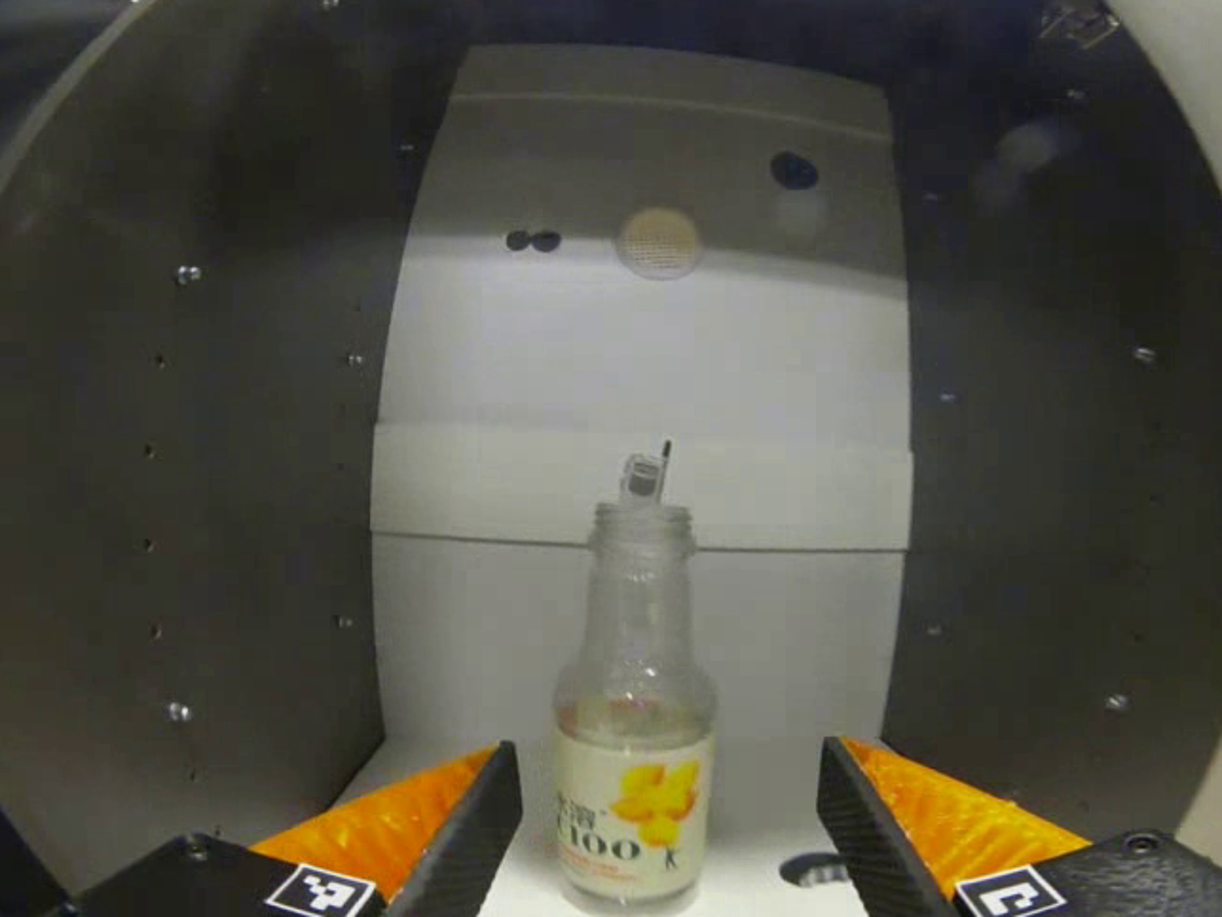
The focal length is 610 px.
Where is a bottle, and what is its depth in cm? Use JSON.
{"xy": [630, 699], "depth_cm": 19.5}
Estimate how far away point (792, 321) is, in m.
0.378
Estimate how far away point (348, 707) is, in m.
0.289
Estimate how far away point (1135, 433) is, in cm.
19.5
